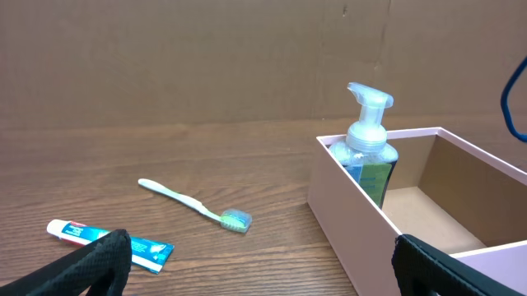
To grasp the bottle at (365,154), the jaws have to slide right.
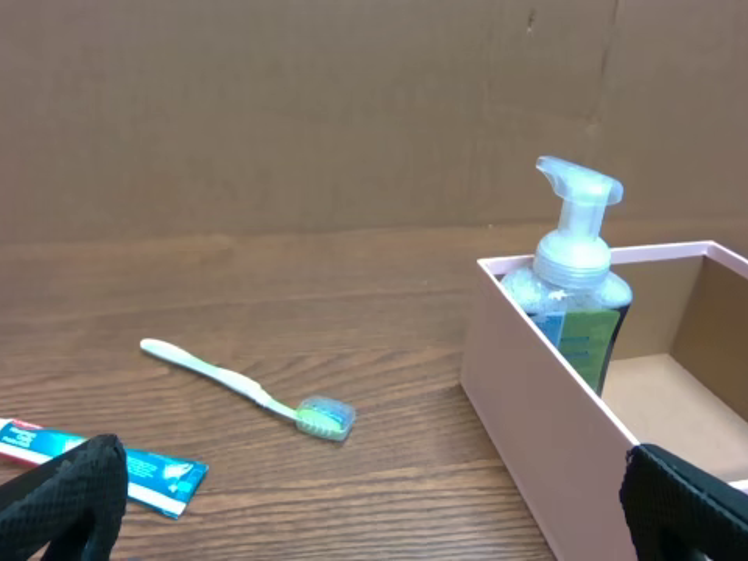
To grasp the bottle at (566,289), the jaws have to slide right.
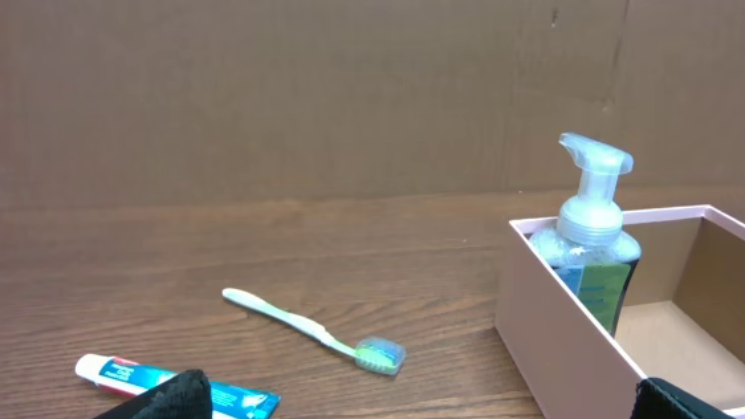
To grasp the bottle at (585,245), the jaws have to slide right.
